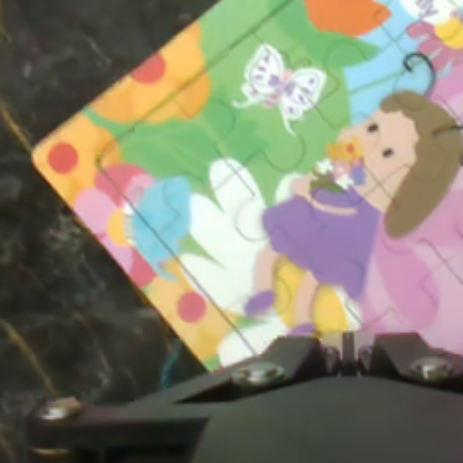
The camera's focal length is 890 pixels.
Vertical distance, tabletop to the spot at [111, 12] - 0.0 cm
